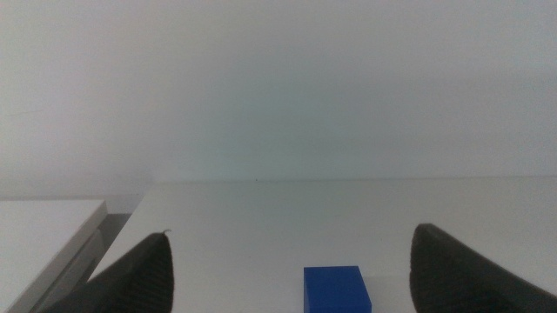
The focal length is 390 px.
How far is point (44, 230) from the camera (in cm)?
52.2
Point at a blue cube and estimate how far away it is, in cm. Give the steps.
Location: (335, 292)
Opposite edges: (304, 289), (365, 289)
Size in pixels = 365 - 304 = 61 px
Physical size ~ 5.2 cm
Depth = focal length * physical size / size in pixels = 390 * 5.2 / 61 = 33.2 cm
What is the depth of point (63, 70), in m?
0.589
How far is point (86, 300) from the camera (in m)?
0.082
